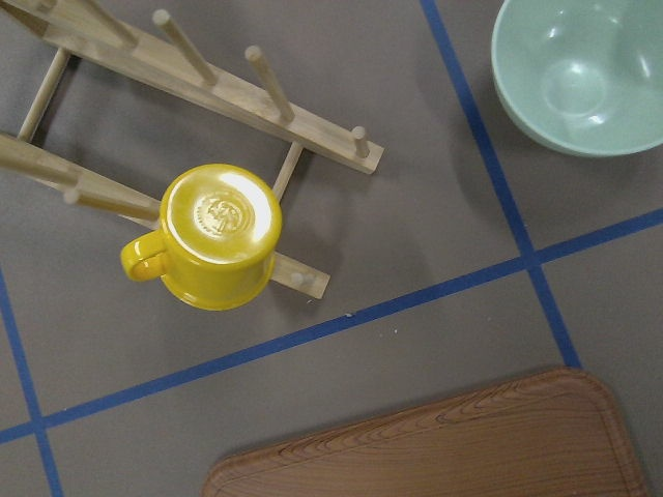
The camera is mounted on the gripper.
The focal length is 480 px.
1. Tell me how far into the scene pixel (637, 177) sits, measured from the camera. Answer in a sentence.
From where the picture was taken, pixel (637, 177) is about 0.334 m away.
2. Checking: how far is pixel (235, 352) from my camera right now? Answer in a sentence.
The range from the camera to pixel (235, 352) is 0.364 m.
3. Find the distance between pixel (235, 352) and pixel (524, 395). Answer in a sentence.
In the real scene, pixel (235, 352) and pixel (524, 395) are separated by 0.207 m, point to point.
